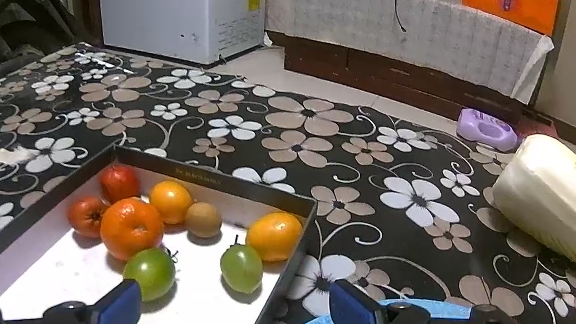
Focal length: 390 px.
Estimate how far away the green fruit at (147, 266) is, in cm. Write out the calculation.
Physical size: about 2.9 cm
Endpoints: (136, 253), (167, 291)
Apparent size = sqrt((167 - 136)^2 + (291 - 253)^2) = 49 px
Distance = focal length * physical size / apparent size = 390 * 2.9 / 49 = 23.1 cm
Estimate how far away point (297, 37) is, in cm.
176.0
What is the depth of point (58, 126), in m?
0.43
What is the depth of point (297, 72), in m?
1.86
